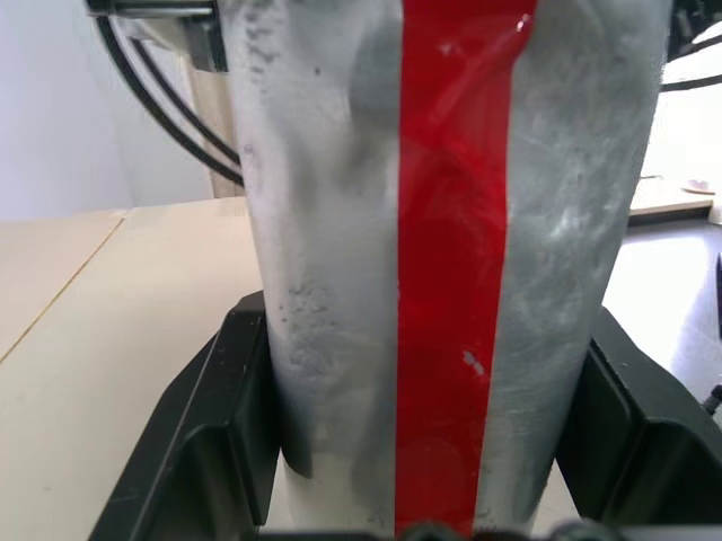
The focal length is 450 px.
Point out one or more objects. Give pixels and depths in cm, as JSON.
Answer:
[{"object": "jar", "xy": [339, 259], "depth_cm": 5.4}]

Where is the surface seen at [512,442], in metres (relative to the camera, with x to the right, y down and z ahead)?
(0.022, 0.024, 0.063)

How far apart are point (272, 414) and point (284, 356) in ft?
0.047

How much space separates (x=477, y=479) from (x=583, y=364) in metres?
0.023

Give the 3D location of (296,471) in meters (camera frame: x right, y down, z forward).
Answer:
(-0.011, 0.034, 0.074)

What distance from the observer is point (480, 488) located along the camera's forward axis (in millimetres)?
66

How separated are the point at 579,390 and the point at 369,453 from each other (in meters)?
0.033

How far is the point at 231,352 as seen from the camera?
0.066 meters

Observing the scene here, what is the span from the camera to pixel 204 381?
62mm

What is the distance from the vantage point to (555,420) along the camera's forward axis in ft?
0.215

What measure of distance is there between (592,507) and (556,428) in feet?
0.040

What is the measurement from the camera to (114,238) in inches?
17.99

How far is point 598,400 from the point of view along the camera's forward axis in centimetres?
6.2

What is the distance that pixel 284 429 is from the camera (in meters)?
0.071

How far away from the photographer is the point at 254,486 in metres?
0.062
